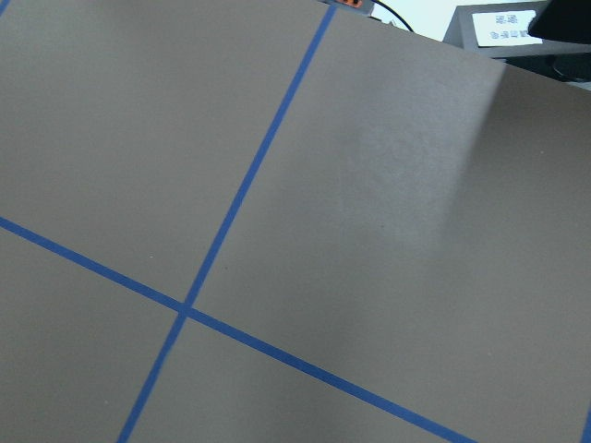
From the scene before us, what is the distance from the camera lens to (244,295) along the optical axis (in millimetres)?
447

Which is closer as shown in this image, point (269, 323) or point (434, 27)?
point (269, 323)

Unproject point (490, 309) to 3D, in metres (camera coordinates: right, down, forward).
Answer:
(0.190, 0.087, 0.414)

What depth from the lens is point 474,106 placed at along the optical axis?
1.531 feet

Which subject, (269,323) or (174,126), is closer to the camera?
(269,323)

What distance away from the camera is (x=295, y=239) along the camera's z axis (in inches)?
17.89

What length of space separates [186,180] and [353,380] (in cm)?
27.9

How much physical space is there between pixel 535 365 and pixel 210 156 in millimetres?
395

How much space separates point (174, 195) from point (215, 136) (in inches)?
3.27

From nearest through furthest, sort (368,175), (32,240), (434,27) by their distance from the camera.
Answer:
(368,175)
(32,240)
(434,27)

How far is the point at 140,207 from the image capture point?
19.09 inches

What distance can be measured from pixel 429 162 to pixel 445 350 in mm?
193

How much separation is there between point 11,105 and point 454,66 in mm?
546

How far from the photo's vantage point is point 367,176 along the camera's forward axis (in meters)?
0.46

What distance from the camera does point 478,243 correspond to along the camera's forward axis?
431 mm

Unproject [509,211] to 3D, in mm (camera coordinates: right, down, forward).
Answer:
(218, -8, 434)

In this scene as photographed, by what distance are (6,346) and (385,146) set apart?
470mm

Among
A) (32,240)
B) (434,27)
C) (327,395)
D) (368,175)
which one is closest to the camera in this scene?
(327,395)

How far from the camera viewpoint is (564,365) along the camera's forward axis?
0.39 metres

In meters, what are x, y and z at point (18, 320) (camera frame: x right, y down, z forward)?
(-0.306, 0.112, 0.470)

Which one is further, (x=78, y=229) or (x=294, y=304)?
(x=78, y=229)

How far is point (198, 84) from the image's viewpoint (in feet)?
1.69

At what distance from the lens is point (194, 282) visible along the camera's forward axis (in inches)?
17.96
